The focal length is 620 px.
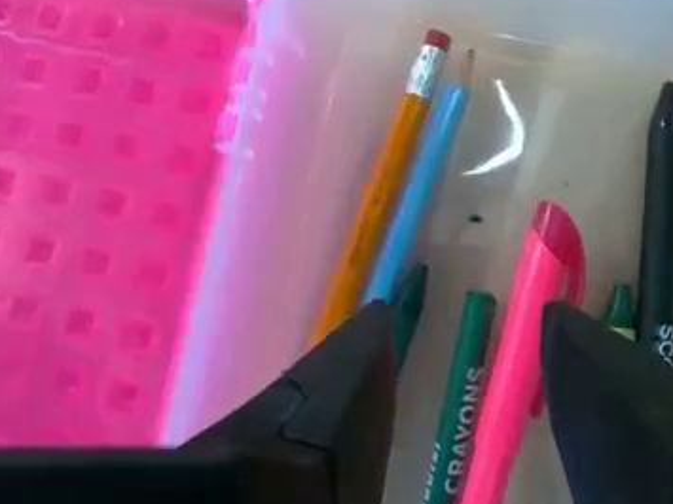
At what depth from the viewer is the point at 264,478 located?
4.2 centimetres

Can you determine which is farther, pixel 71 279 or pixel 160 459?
pixel 71 279

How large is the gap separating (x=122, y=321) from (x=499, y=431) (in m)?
0.109

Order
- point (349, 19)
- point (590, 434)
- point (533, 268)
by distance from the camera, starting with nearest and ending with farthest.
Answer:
point (590, 434), point (533, 268), point (349, 19)

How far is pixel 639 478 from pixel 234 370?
0.124m

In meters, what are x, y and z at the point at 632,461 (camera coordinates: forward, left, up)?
(0.069, -0.035, -0.025)

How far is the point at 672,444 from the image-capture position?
6.0 cm

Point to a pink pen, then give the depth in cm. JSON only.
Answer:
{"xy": [516, 362], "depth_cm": 15.6}

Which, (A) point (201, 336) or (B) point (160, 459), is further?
(A) point (201, 336)

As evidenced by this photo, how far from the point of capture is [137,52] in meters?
0.189

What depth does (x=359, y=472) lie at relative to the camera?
73mm

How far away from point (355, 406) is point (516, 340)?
0.319ft

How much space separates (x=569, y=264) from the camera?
0.155m

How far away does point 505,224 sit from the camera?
166 mm

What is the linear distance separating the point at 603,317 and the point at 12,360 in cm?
16.7

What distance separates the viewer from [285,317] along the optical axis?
17.6 centimetres

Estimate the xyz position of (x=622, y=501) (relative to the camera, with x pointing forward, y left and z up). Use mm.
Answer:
(72, -35, -31)

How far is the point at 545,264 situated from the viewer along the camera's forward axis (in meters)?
0.156
